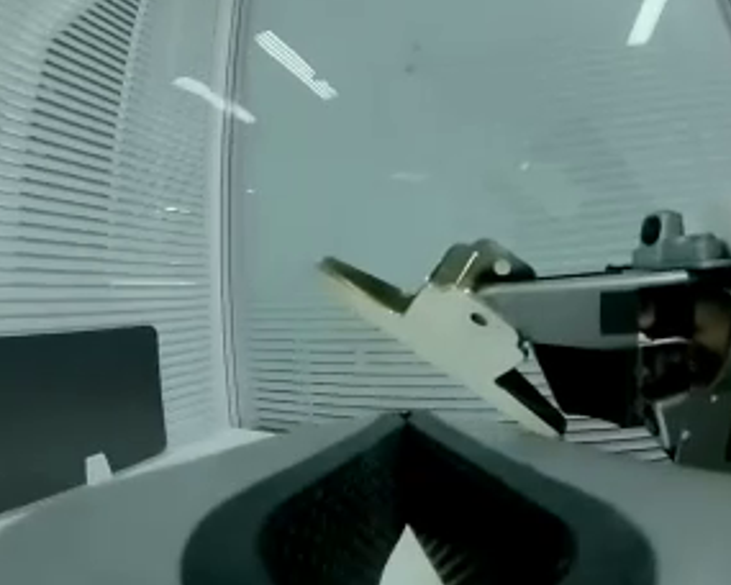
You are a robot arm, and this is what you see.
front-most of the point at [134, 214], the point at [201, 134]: point at [134, 214]
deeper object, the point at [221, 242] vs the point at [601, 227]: point at [221, 242]
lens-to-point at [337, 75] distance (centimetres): 77
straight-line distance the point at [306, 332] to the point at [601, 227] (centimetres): 60
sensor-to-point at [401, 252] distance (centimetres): 72
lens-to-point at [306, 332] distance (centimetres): 81
